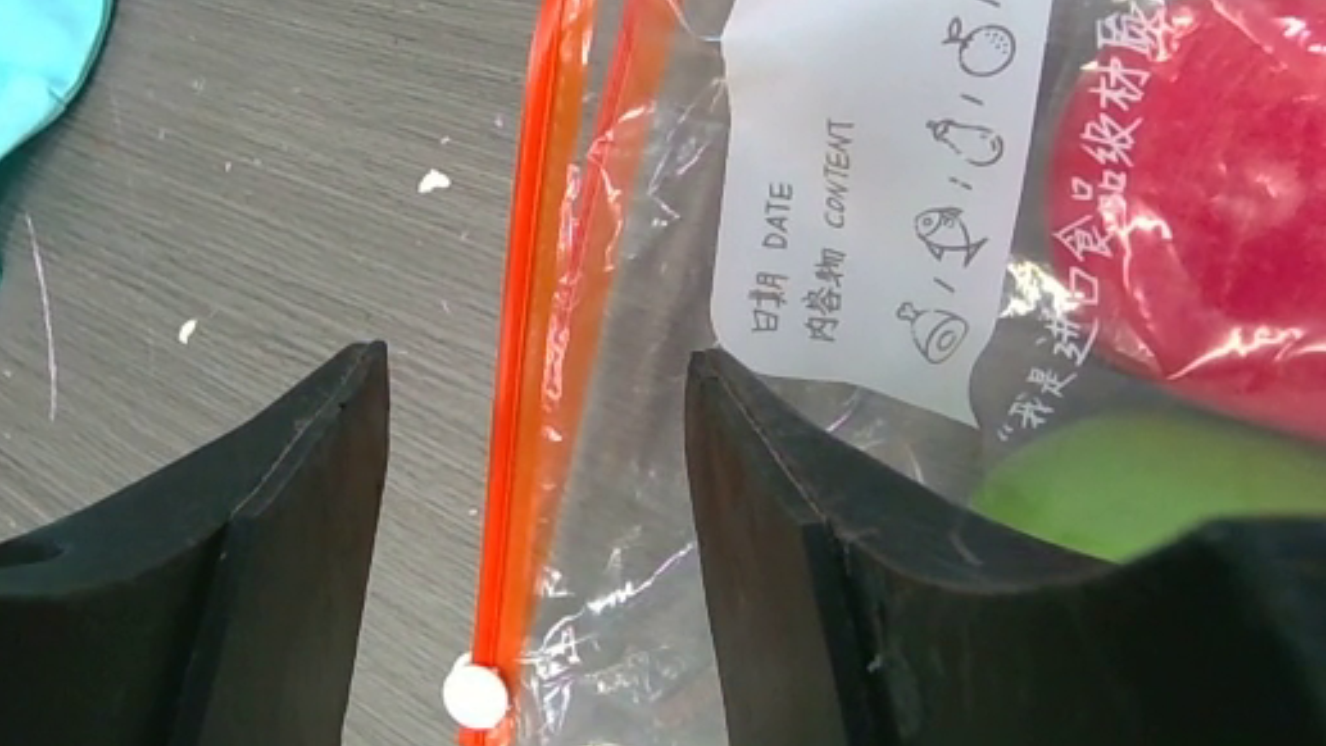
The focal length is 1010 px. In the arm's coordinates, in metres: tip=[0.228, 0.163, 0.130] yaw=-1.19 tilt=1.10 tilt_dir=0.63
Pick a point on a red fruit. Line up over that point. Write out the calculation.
Red fruit: at (1237, 249)
Spot straight below the gripper: (747, 390)
Error right in the picture ≈ 0.097 m
Error up in the picture ≈ 0.017 m
Picture right, in the arm's axes = (cos(yaw), sin(yaw)) = (cos(-1.19), sin(-1.19)) = (0.372, -0.928)
Picture up, in the arm's axes = (-sin(yaw), cos(yaw)) = (0.928, 0.372)
Move = error right · picture right + error up · picture up = 0.097 · (0.372, -0.928) + 0.017 · (0.928, 0.372) = (0.052, -0.084) m
Goal = tip + move = (0.228, 0.163) + (0.052, -0.084) = (0.280, 0.079) m
Length of the move = √(0.052² + (-0.084)²) = 0.099 m
Lined up before the move (within 0.02 m)? 0.099 ≥ 0.02, so no
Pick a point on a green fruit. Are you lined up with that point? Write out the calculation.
Green fruit: at (1106, 485)
Spot straight below the gripper: (747, 390)
Error right in the picture ≈ 0.077 m
Error up in the picture ≈ -0.019 m
Picture right, in the arm's axes = (cos(yaw), sin(yaw)) = (cos(-1.19), sin(-1.19)) = (0.372, -0.928)
Picture up, in the arm's axes = (-sin(yaw), cos(yaw)) = (0.928, 0.372)
Move = error right · picture right + error up · picture up = 0.077 · (0.372, -0.928) + (-0.019) · (0.928, 0.372) = (0.011, -0.079) m
Goal = tip + move = (0.228, 0.163) + (0.011, -0.079) = (0.239, 0.084) m
Length of the move = √(0.011² + (-0.079)²) = 0.080 m
Lined up (within 0.02 m)? 0.080 ≥ 0.02, so no
